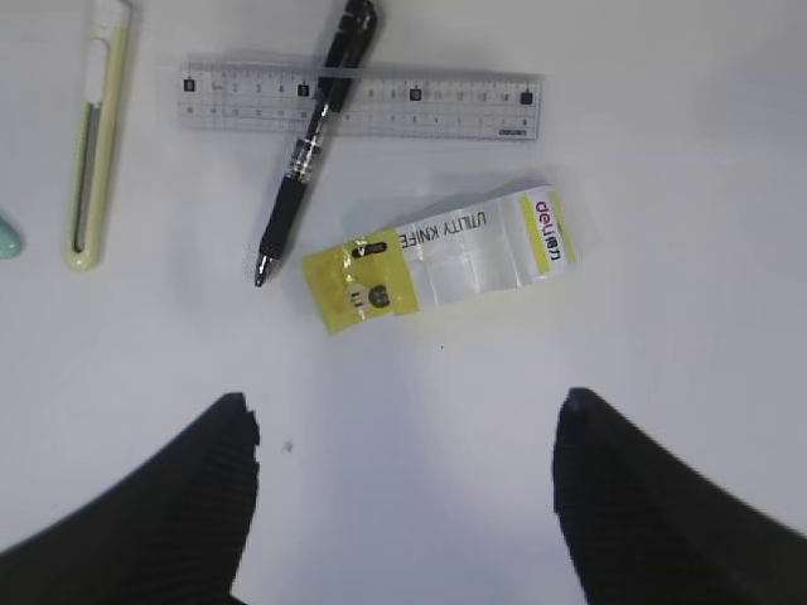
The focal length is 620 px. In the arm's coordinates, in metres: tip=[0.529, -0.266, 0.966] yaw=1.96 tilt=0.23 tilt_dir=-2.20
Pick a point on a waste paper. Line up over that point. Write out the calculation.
Waste paper: pixel (435, 257)
Going straight down, the gripper lands at: (435, 258)
Gap right in the image ≈ 0.000 m
Gap up in the image ≈ 0.001 m
Image right, in the arm's axes = (cos(yaw), sin(yaw)) = (cos(1.96), sin(1.96)) = (-0.379, 0.925)
Image up, in the arm's axes = (-sin(yaw), cos(yaw)) = (-0.925, -0.379)
Move = gap right × image right + gap up × image up = 0.000 × (-0.379, 0.925) + 0.001 × (-0.925, -0.379) = (-0.001, 0.000) m
New position = tip + move = (0.529, -0.266) + (-0.001, 0.000) = (0.528, -0.266) m
Distance to move = √((-0.001)² + 0.000²) = 0.001 m
Lined up to begin with (within 0.02 m)? 0.001 < 0.02, so yes
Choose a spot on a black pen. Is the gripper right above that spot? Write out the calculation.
Black pen: pixel (314, 140)
Going straight down, the gripper lands at: (435, 258)
Gap right in the image ≈ -0.057 m
Gap up in the image ≈ 0.049 m
Image right, in the arm's axes = (cos(yaw), sin(yaw)) = (cos(1.96), sin(1.96)) = (-0.379, 0.925)
Image up, in the arm's axes = (-sin(yaw), cos(yaw)) = (-0.925, -0.379)
Move = gap right × image right + gap up × image up = -0.057 × (-0.379, 0.925) + 0.049 × (-0.925, -0.379) = (-0.024, -0.071) m
New position = tip + move = (0.529, -0.266) + (-0.024, -0.071) = (0.505, -0.337) m
Distance to move = √((-0.024)² + (-0.071)²) = 0.075 m
Lined up (within 0.02 m)? 0.075 ≥ 0.02, so no
